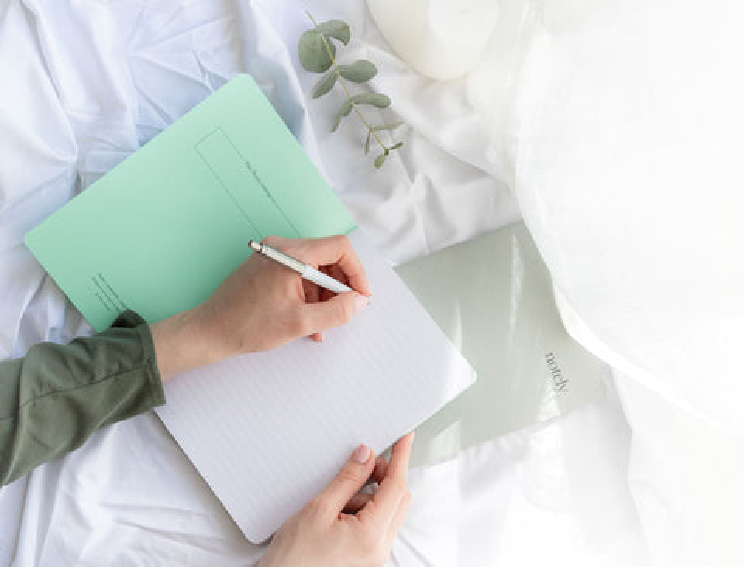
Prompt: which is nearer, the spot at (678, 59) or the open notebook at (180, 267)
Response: The spot at (678, 59).

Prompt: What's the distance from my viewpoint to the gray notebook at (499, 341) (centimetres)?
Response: About 80.2 centimetres.

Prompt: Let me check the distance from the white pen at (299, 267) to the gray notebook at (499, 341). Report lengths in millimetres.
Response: About 181 millimetres.

